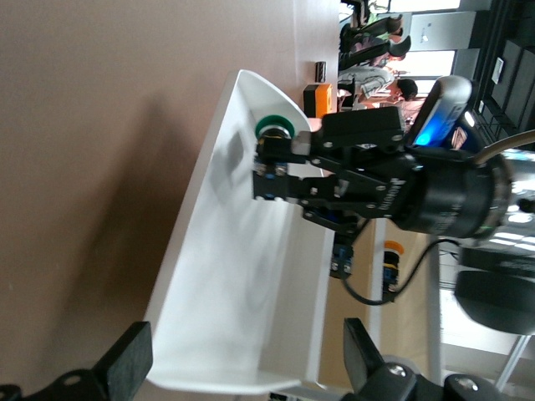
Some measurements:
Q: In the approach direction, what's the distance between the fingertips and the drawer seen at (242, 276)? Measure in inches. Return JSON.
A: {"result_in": 7.1}
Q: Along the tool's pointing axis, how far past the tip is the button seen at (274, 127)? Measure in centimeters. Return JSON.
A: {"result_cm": 14.2}
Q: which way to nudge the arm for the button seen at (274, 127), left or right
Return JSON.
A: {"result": "right"}
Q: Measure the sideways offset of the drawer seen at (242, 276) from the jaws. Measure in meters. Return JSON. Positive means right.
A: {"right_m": -0.020}
